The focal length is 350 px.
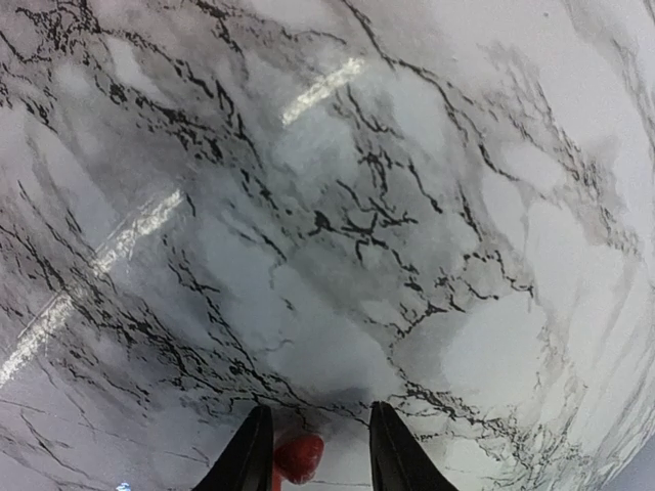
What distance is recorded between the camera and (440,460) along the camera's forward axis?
0.121m

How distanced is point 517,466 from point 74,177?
0.225m

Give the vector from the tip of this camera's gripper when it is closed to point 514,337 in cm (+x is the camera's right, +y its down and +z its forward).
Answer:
(6.7, -1.9, 1.4)

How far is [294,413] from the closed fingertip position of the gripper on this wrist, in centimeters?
0.9

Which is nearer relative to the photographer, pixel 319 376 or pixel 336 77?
pixel 336 77

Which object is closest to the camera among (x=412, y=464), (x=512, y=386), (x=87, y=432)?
(x=412, y=464)

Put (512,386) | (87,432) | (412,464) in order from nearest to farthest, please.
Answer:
(412,464) < (87,432) < (512,386)

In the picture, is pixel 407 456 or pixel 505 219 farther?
pixel 505 219

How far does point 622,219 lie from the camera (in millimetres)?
108

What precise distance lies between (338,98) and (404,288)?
51 mm

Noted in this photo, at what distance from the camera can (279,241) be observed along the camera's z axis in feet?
0.262

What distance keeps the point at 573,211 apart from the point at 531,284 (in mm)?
30

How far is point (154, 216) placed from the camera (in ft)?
0.235

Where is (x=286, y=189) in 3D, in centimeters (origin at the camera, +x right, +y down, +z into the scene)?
(-0.7, -1.2, 7.7)

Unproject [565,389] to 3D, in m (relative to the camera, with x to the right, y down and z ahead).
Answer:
(0.118, 0.070, 0.130)

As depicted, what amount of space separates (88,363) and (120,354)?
11 mm

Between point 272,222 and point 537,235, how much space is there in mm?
82

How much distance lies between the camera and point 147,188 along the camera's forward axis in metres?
0.070

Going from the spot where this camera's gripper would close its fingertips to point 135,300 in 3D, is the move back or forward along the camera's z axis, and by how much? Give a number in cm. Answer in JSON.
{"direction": "back", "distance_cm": 1.8}

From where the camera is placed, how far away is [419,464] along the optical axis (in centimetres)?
6.2

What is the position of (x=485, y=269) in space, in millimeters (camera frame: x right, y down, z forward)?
(49, 8, 96)

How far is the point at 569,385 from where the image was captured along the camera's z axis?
130 millimetres

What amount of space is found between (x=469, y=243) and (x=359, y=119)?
4.6 cm

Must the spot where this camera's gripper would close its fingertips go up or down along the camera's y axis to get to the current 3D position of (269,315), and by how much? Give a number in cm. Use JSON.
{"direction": "up", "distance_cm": 3.4}

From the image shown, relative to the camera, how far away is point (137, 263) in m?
0.074

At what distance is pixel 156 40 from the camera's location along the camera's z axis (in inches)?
2.40

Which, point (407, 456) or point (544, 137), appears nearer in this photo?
point (407, 456)
